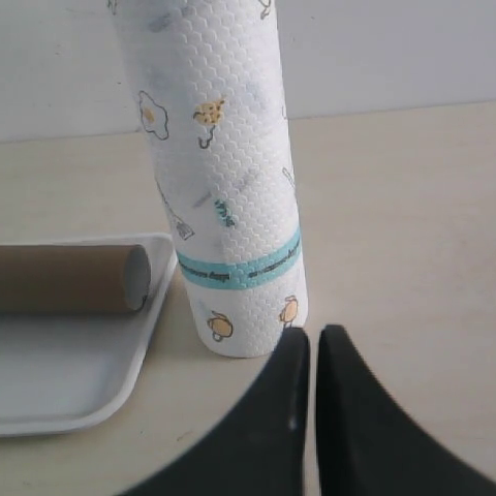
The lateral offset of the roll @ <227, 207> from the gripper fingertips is 47 millimetres to the left.
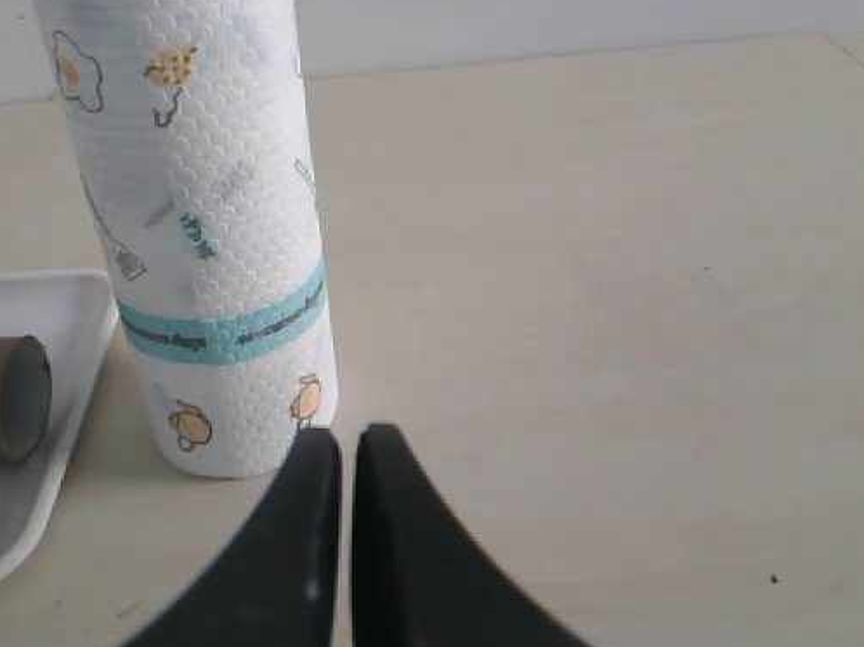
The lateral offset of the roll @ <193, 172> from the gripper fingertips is 49 millimetres to the left.
